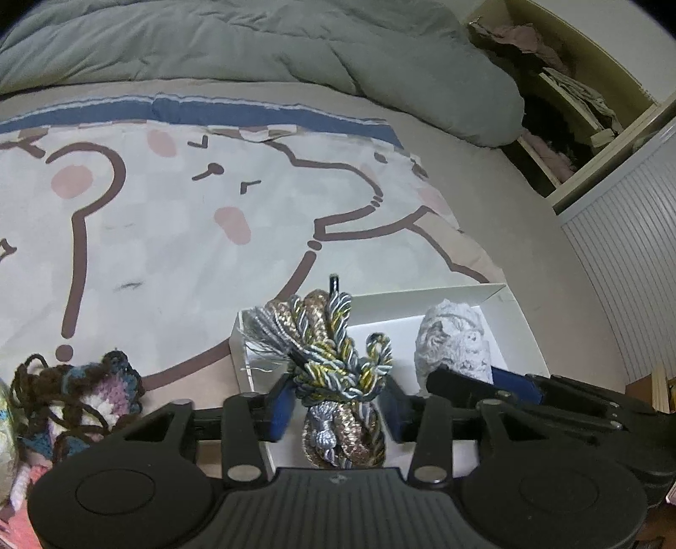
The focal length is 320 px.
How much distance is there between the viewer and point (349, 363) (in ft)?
0.45

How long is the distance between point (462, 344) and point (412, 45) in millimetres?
867

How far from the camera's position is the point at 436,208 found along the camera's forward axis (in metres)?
0.43

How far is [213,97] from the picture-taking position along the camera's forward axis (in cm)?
35.1

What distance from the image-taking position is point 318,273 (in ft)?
0.93

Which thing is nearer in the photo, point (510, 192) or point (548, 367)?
point (548, 367)

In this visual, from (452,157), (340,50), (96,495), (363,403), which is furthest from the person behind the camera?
(452,157)

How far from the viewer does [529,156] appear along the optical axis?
0.88 meters

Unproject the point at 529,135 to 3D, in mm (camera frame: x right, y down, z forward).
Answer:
(711, -650, 887)

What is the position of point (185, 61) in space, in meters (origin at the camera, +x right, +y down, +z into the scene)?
(-0.239, -0.388, 0.335)

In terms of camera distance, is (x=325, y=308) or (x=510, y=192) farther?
(x=510, y=192)

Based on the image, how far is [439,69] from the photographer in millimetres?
649

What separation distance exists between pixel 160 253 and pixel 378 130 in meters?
0.44

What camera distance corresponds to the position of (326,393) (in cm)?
13.1

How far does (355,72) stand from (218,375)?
621 millimetres

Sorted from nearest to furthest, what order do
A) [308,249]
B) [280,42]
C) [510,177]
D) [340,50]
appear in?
[308,249] < [280,42] < [340,50] < [510,177]

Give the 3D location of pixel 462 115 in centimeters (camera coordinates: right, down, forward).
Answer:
(34.3, -53.7, 70.1)

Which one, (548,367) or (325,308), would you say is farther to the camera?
(548,367)

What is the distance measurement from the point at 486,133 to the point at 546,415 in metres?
0.95

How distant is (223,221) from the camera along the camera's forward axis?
260 mm

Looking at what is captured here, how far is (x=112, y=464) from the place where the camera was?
5.3cm

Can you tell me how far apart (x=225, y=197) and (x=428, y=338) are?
0.22 metres

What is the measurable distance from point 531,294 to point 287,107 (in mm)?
536
